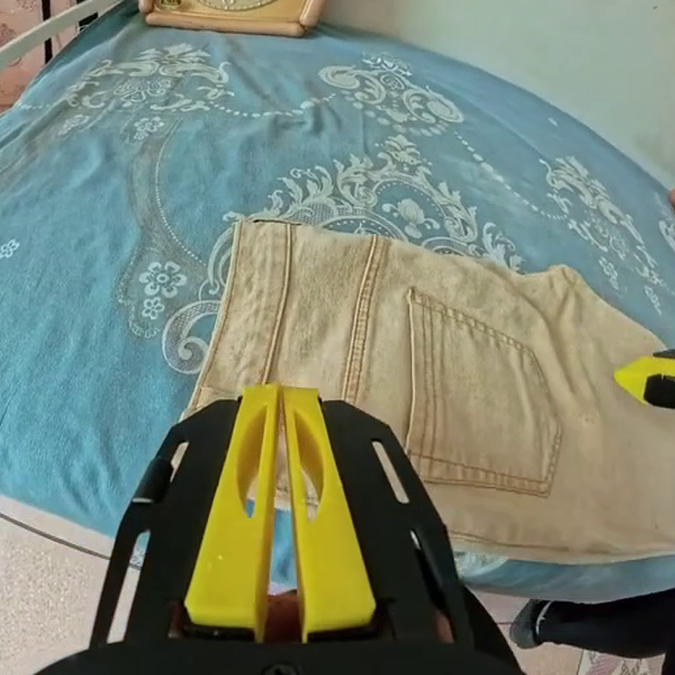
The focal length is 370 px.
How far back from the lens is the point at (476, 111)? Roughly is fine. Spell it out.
sixty-three centimetres
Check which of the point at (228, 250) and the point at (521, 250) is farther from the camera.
the point at (521, 250)
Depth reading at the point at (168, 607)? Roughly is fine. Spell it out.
five centimetres
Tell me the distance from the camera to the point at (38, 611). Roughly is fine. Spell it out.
fifty centimetres
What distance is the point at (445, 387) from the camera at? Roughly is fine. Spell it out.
twenty-nine centimetres
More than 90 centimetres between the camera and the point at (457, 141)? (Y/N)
N
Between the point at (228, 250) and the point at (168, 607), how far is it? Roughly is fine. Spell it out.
thirty-three centimetres
